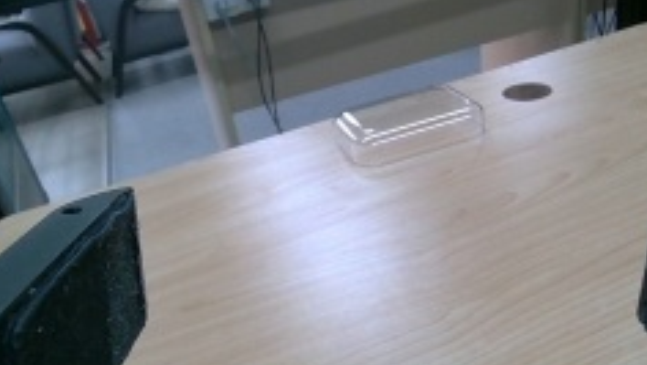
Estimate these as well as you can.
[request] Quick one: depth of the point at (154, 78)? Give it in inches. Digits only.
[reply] 126.9
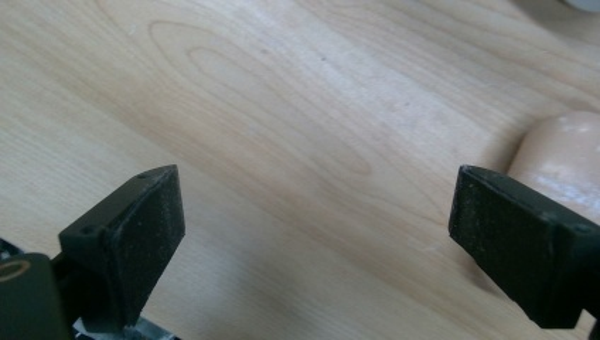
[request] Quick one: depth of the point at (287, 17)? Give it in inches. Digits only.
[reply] 5.7
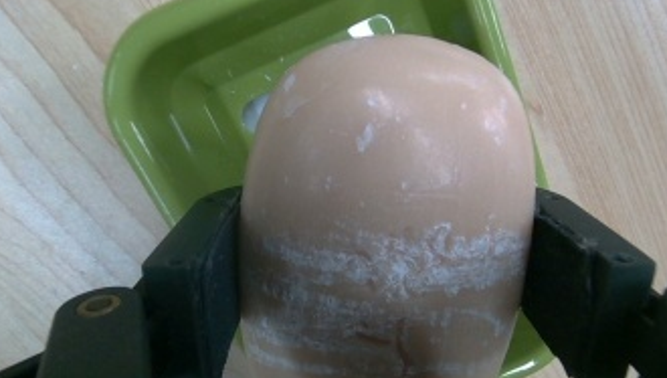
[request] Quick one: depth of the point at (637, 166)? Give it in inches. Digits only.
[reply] 5.9
